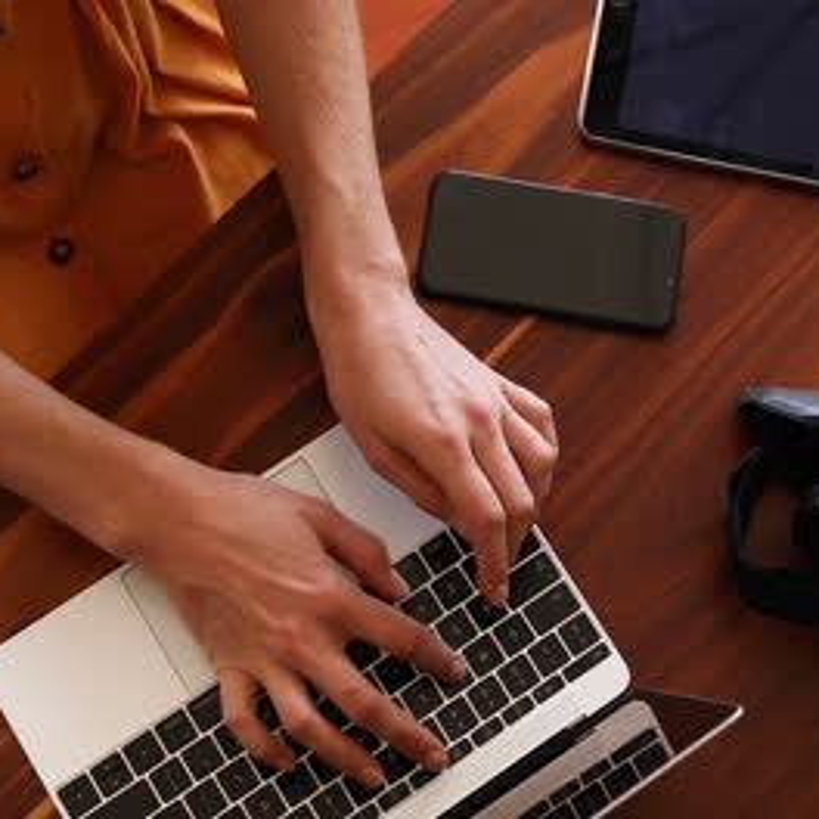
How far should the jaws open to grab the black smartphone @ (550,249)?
0.2 ft

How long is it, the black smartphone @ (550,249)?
0.5 ft

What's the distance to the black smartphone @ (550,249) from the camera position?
4.8 ft

